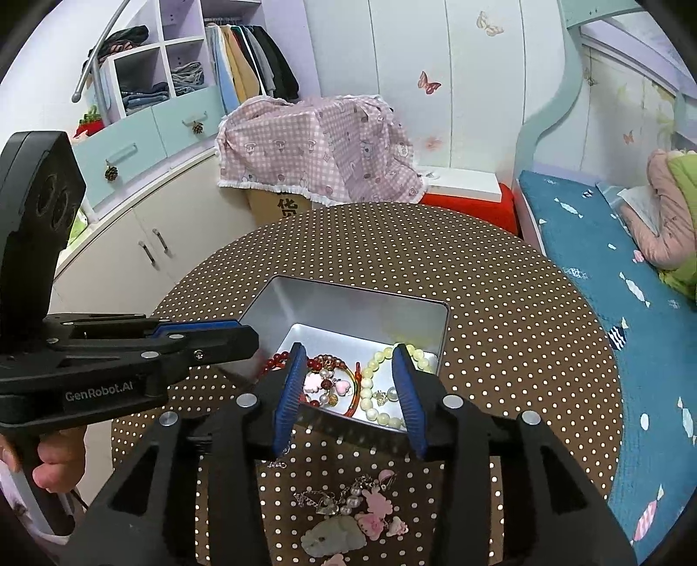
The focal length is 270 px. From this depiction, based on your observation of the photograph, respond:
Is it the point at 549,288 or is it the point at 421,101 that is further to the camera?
the point at 421,101

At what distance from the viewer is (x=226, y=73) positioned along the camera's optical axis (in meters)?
0.83

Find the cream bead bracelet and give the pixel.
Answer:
(375,383)

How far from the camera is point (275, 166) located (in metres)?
0.94

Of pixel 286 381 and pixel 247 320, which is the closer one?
pixel 286 381

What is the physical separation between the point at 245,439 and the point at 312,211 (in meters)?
0.42

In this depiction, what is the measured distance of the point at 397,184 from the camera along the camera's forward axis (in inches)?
47.67

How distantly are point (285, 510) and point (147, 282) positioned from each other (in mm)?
910

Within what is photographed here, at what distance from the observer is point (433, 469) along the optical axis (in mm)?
150

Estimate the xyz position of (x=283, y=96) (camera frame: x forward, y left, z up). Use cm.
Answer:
(115.3, 34.6, 100.2)

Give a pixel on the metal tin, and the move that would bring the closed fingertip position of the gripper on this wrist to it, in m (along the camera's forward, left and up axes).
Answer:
(349, 305), offset (0.084, 0.000, 0.020)

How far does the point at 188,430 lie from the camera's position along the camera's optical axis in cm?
6.2

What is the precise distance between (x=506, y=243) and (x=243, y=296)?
1.146ft

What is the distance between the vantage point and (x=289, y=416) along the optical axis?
3.14 inches

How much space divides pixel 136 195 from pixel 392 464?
1.03m

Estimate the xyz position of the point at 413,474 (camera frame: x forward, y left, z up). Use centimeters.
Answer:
(15.0, -4.6, -13.3)

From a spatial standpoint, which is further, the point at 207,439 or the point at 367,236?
the point at 367,236

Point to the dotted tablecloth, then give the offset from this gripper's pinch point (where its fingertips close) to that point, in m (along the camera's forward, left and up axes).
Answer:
(501,305), offset (0.117, -0.158, 0.014)

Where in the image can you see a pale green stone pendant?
(333,538)

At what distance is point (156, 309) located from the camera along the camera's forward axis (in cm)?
31.9

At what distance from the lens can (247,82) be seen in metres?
0.92
